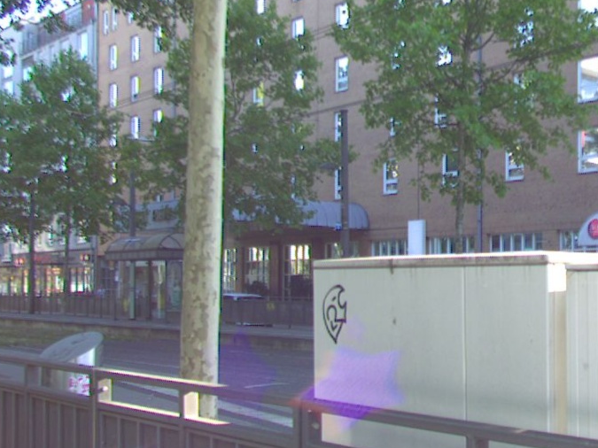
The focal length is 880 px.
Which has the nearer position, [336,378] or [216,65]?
[216,65]

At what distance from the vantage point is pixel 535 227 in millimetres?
35481

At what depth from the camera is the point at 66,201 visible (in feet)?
129

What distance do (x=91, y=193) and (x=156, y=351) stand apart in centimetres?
1956

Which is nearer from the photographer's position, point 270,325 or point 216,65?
point 216,65

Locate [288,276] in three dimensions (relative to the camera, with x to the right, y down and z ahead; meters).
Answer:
(-0.47, 2.85, 50.04)

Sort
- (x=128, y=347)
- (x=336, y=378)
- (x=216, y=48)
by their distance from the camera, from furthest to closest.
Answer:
(x=128, y=347) > (x=336, y=378) > (x=216, y=48)

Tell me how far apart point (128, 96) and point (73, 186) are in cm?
2502

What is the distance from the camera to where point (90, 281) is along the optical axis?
230ft

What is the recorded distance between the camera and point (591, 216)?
1177 inches

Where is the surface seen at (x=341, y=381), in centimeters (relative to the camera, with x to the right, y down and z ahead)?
(73, 260, 1505)

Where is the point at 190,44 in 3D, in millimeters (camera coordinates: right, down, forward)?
(-497, -822, 4415)

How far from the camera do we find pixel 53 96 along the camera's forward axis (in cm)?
4159

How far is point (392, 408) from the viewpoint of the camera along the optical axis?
37.1ft

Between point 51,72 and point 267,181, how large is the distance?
44.1 feet

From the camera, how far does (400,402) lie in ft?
39.8

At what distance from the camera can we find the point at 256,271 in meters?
52.8

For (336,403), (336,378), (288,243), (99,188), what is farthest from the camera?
(288,243)

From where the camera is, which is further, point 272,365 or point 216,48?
point 272,365

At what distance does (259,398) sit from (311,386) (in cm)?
165

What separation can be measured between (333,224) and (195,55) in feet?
68.2

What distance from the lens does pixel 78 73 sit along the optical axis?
42.8m

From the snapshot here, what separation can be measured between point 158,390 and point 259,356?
1013cm
